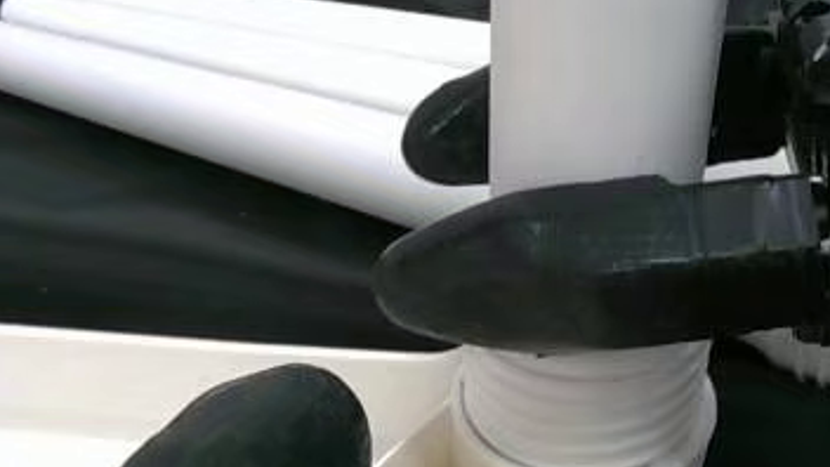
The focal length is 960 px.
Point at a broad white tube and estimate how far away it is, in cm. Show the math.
Pixel: (319, 145)
Edge pixels: (192, 154), (219, 73)
Size in pixels = √((219 − 192)² + (154 − 73)²) = 85 px
Real size ≈ 3.0 cm
Depth = focal length × real size / size in pixels = 960 × 3.0 / 85 = 33.9 cm
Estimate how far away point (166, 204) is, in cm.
33.2
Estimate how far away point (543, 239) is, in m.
0.142
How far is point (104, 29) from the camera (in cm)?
38.7
